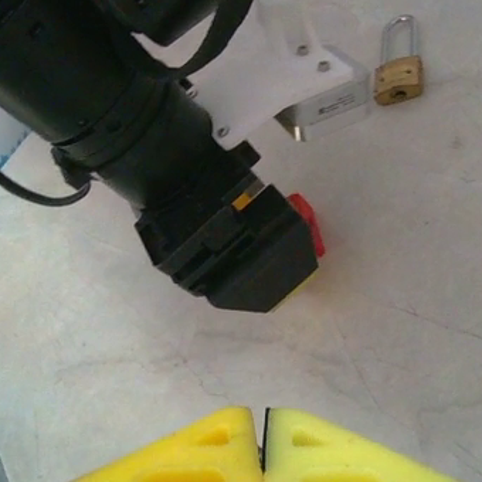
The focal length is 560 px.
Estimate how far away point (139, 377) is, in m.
0.37
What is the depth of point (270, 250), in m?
0.26
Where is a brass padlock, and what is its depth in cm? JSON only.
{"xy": [399, 77], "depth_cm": 35.0}
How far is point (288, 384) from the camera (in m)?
0.30
